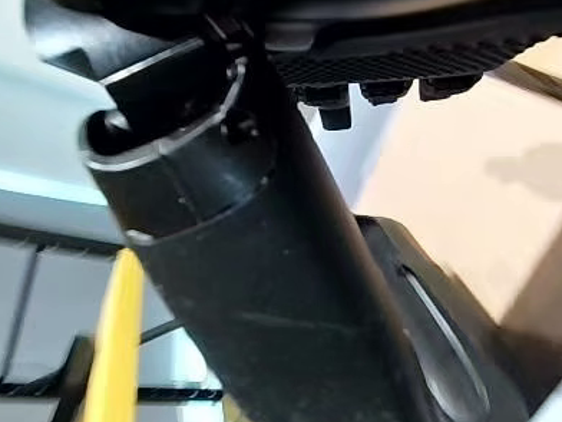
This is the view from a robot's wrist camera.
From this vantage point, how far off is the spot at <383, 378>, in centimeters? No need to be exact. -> Approx. 7 cm.
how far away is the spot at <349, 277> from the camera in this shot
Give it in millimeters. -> Approx. 69 mm.
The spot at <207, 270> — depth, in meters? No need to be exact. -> Approx. 0.07 m.
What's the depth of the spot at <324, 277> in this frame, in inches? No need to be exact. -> Approx. 3 in.
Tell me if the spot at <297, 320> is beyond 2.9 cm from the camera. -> Yes.
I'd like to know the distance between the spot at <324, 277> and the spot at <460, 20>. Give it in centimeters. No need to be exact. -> Approx. 4 cm.
